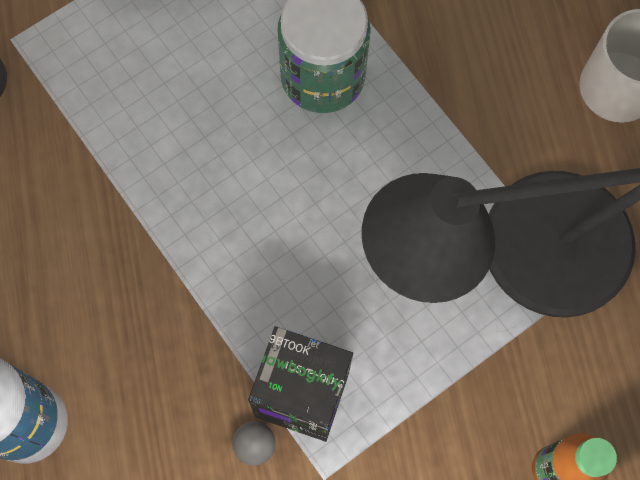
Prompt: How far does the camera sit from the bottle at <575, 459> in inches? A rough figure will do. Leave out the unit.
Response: 33

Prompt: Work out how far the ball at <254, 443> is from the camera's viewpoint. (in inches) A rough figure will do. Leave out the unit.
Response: 36

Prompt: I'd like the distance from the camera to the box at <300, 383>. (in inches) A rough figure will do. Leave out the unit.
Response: 34

